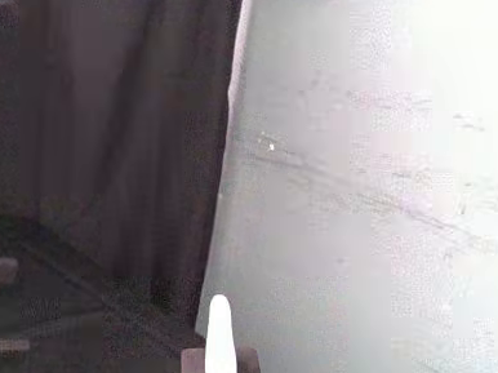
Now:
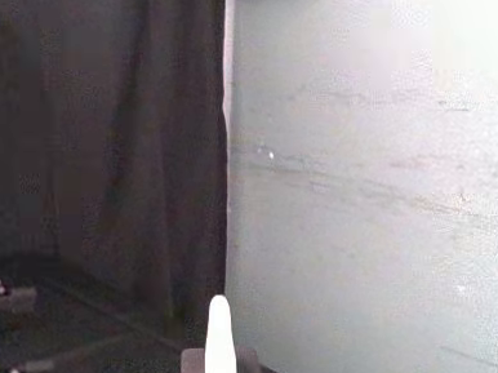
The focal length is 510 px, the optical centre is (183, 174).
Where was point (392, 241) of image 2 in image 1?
[384, 251]
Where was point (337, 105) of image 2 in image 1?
[347, 104]
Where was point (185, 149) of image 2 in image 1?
[183, 128]
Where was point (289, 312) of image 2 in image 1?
[267, 308]
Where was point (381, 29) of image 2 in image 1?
[405, 32]
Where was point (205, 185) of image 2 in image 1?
[199, 168]
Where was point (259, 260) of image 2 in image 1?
[244, 251]
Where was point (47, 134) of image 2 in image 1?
[42, 95]
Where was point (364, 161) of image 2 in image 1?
[367, 166]
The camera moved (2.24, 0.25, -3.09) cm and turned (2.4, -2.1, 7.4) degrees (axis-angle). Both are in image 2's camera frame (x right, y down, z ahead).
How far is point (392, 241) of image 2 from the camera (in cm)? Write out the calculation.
Same point in image 1: (384, 251)
Lens distortion: small
Corrected for the turn = (384, 251) rotated by (-2.4, 2.1, -7.4) degrees = (417, 246)
Shift in x = 417 − 392 = 25 px
Pixels from centre = 417 − 183 = 234 px
Depth = (focal length × move right − pixels from centre × move ahead) / shift = (510 × 2.24 − 234 × (-3.09)) / 25 = (1142.4 − (-723.06)) / 25 = 1865.46 / 25 = 74.6 cm
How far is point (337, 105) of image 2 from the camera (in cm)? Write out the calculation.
Same point in image 1: (347, 104)
Lens distortion: small
Corrected for the turn = (347, 104) rotated by (-2.4, 2.1, -7.4) degrees = (358, 103)
Shift in x = 358 − 337 = 21 px
Pixels from centre = 358 − 183 = 175 px
Depth = (focal length × move right − pixels from centre × move ahead) / shift = (510 × 2.24 − 175 × (-3.09)) / 21 = (1142.4 − (-540.75)) / 21 = 1683.15 / 21 = 80.2 cm
